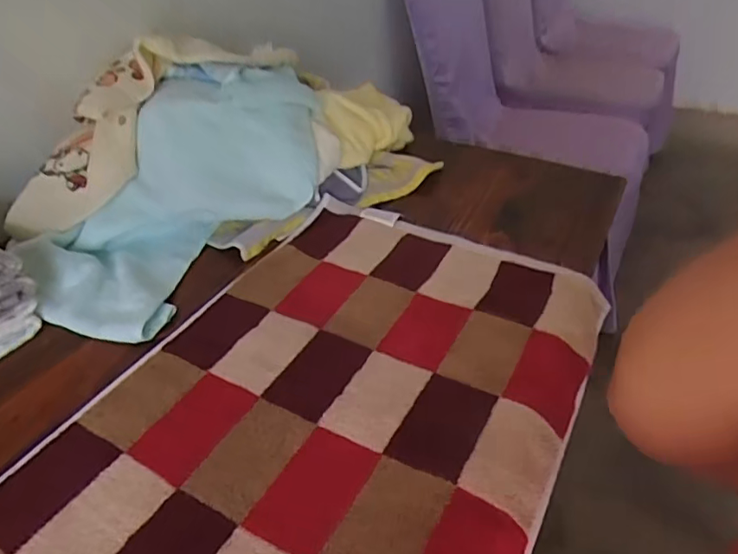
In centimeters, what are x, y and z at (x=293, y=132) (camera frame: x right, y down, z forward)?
(-8.4, -16.1, 60.2)

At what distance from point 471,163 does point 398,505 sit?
0.498 metres

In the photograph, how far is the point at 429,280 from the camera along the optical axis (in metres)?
0.526

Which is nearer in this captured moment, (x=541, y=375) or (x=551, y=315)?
(x=541, y=375)

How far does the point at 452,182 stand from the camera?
69.1 centimetres

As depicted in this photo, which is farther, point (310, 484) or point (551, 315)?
point (551, 315)

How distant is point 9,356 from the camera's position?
0.481 meters

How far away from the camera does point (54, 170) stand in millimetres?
573

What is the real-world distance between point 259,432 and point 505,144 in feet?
5.965

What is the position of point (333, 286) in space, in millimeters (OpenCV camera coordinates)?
(-36, 9, 544)

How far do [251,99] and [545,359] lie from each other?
399mm

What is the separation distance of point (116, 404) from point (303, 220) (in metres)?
0.288

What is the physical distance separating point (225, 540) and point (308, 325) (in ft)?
0.642

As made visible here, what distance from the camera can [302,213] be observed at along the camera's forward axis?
2.039 ft

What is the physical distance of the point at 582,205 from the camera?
2.193 ft

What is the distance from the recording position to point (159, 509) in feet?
1.167

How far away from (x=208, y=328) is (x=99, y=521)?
0.180 m

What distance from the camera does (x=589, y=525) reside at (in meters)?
1.097

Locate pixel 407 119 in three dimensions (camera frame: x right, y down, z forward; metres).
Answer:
(0.053, -0.218, 0.748)

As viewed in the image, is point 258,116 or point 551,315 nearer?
point 551,315

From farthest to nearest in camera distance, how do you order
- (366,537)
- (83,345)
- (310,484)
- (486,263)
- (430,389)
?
(486,263) > (83,345) > (430,389) > (310,484) > (366,537)

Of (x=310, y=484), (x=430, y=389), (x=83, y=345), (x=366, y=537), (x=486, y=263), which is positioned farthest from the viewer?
(x=486, y=263)

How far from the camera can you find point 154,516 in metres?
0.352
